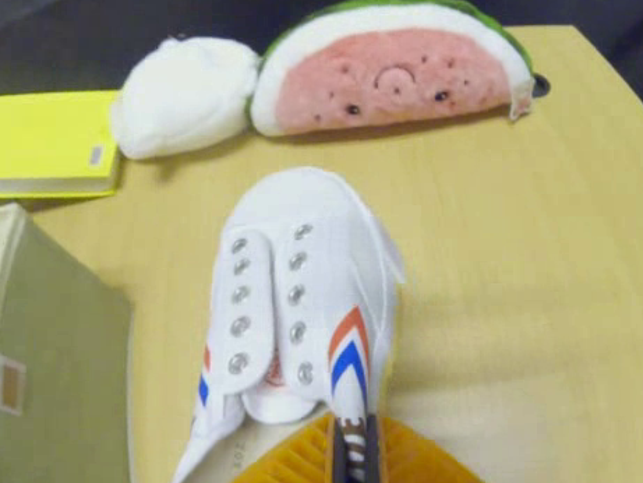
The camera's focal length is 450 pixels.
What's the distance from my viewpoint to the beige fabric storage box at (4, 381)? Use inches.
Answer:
8.4 in
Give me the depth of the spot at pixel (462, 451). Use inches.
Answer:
10.5 in
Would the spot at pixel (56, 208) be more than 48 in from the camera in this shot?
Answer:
nope
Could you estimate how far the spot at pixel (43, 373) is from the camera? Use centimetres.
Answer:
25.3 cm
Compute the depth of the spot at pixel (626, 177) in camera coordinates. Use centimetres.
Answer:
38.9 cm
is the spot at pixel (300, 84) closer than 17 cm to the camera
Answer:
nope
